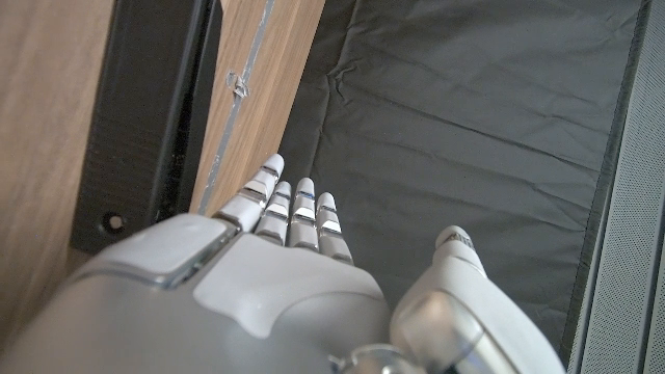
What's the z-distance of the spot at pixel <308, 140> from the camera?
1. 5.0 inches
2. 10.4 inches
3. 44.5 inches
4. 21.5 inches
4.
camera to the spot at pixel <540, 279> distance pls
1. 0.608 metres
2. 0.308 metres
1.
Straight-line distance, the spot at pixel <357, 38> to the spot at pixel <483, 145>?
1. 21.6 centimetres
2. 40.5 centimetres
2.
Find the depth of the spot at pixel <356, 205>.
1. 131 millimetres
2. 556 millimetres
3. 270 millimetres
2.
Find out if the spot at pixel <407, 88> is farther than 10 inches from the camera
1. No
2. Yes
2.
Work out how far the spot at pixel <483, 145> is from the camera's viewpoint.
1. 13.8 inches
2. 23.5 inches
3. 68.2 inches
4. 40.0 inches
2.
